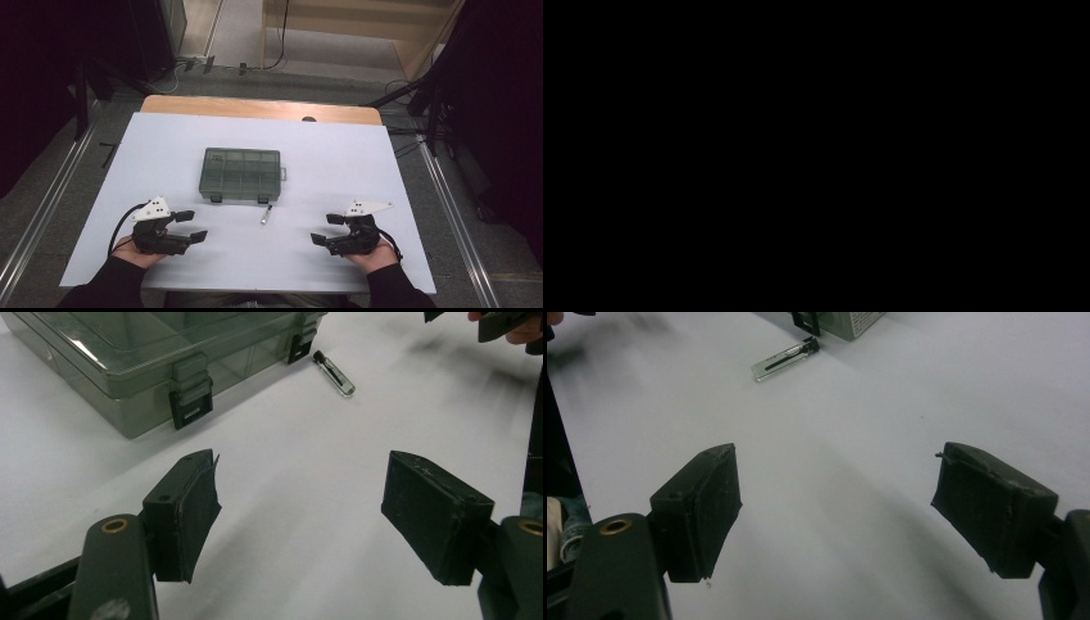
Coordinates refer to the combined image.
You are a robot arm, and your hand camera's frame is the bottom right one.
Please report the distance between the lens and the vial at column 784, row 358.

It's roughly 19.9 cm from the lens.

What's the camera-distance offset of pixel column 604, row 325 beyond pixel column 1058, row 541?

Pixel column 604, row 325 sits 27.3 cm further back.

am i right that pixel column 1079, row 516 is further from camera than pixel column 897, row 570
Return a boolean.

False

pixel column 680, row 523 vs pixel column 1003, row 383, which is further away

Pixel column 1003, row 383 lies farther out.

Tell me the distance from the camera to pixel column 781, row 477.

Close to 15.7 cm.

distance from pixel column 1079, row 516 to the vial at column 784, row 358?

approx 18.2 cm

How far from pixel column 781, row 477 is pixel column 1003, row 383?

Close to 13.0 cm.

